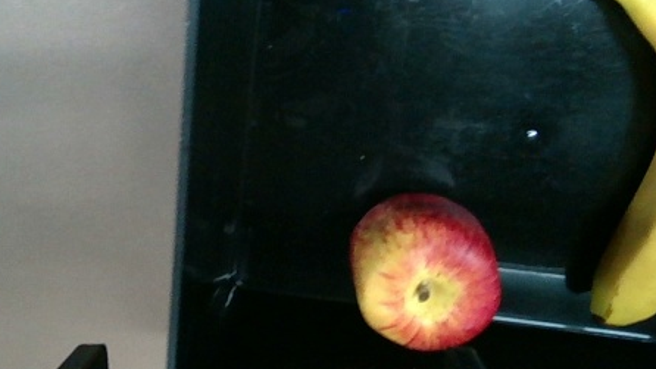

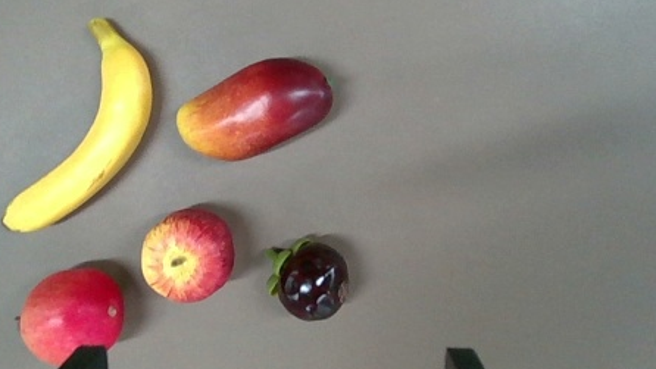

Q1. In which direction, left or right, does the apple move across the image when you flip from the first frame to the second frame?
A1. Left

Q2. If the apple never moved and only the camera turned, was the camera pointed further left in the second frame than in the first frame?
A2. No

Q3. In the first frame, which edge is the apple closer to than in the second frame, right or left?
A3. Right

